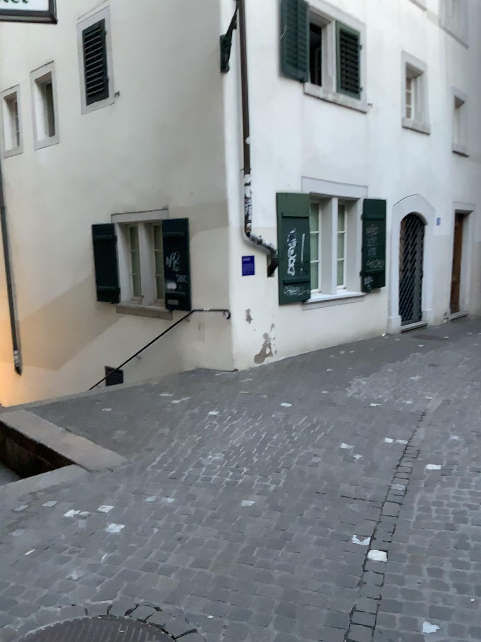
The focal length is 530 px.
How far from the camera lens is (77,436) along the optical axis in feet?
15.9

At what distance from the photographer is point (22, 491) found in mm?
3732

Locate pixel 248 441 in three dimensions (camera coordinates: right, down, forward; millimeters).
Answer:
(73, 1095, 4594)

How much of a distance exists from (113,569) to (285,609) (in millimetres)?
870

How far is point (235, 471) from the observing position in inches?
155

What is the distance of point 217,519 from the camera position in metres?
3.18

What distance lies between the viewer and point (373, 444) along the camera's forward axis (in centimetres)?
453

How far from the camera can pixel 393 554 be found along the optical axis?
280 cm

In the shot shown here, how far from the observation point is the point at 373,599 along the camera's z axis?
7.87 feet

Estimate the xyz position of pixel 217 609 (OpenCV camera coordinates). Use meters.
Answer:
(-0.09, 1.27, 2.31)

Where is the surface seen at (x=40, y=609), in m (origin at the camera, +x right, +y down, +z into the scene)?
(-0.84, 1.25, 2.26)

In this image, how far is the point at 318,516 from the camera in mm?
3229

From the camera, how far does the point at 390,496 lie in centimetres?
352

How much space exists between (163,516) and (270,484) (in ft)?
2.74
